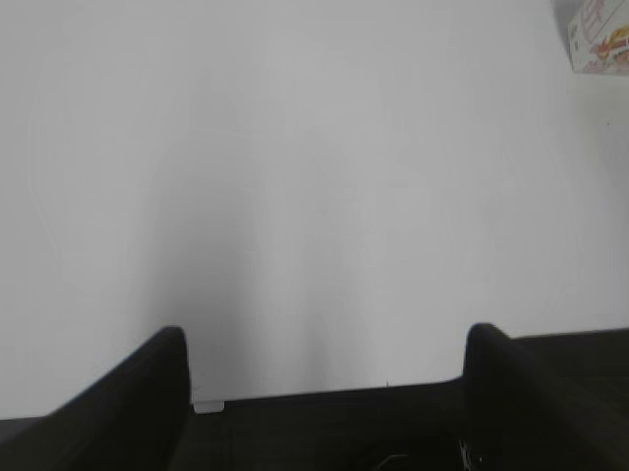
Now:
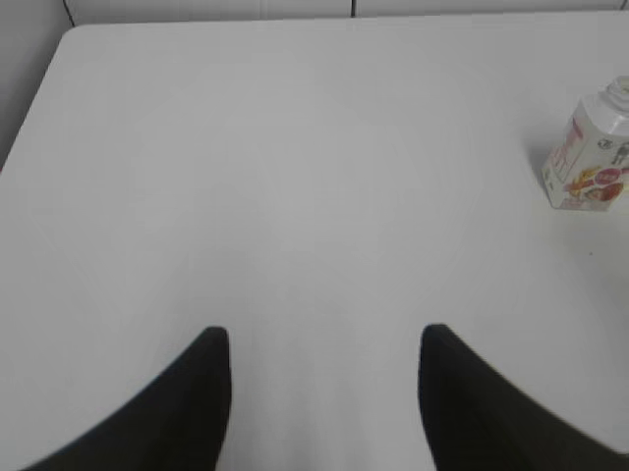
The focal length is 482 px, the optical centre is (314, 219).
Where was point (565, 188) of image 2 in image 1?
[592, 50]
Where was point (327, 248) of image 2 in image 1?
[322, 123]
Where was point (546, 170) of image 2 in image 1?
[574, 27]
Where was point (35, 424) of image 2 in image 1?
[28, 310]
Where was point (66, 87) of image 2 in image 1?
out of view
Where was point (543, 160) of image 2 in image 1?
[571, 15]
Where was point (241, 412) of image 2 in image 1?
[236, 296]
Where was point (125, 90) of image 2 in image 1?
out of view
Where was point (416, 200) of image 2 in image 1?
[422, 64]
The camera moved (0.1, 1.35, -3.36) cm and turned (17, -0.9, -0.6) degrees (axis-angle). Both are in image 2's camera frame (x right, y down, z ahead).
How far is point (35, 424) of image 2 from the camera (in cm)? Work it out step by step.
Match in image 1: (28, 310)
Lens distortion: small
With the camera's turn undone = (28, 310) rotated by (-17, 0.9, 0.6) degrees = (6, 467)
Parallax in y = 467 - 424 = 43 px
Pixels from centre = 467 - 219 = 248 px
Depth = (focal length * move down - pixels from centre * move ahead) / parallax = (482 * 1.35 - 248 * (-3.36)) / 43 = (650.7 - (-833.28)) / 43 = 1483.98 / 43 = 34.5 cm
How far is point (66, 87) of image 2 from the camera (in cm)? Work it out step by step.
Match in image 1: out of view, so can't triangulate
Depth ~ 59.3 cm
